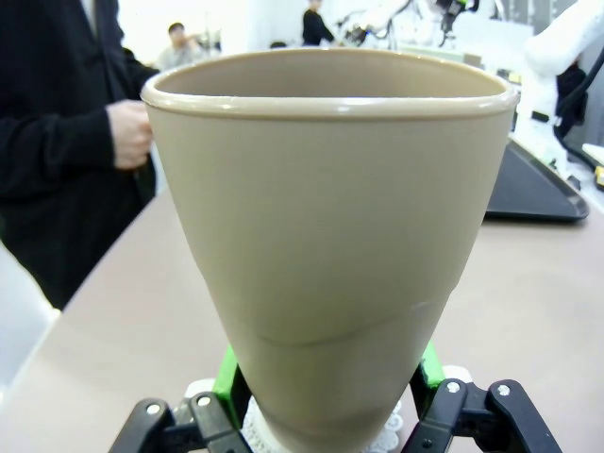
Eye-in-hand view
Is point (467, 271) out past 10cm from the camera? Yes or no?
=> Yes
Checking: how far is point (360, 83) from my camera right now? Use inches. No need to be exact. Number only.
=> 4
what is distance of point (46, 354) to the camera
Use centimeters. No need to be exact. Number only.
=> 19
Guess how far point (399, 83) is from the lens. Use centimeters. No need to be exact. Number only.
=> 10
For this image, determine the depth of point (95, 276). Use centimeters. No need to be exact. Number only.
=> 26
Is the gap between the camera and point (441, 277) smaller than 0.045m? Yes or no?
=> No
